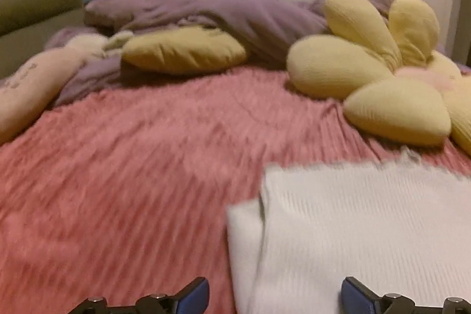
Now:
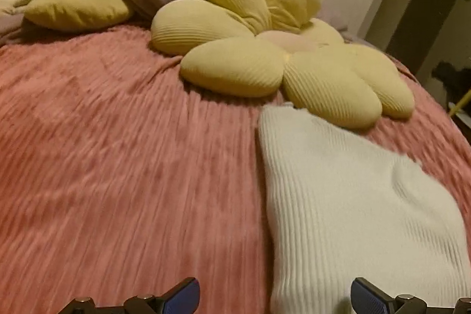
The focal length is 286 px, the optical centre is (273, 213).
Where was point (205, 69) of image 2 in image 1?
[383, 116]
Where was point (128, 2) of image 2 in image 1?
[243, 42]
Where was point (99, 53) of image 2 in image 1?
[232, 97]
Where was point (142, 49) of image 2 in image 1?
[282, 93]
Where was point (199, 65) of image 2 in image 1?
[378, 112]
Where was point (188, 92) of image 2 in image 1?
[367, 142]
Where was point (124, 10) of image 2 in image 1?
[240, 50]
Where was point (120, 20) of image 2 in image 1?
[238, 62]
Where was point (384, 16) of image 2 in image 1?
[457, 34]
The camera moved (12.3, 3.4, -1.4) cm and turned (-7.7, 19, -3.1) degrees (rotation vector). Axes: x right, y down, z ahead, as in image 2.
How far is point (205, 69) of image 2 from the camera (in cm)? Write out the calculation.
Match in image 1: (383, 116)
Lens distortion: too large to triangulate
Depth by eye ≈ 33.0 cm
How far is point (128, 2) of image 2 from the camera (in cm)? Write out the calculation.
Match in image 1: (243, 42)
Lens distortion: too large to triangulate
Depth by eye ≈ 44.6 cm
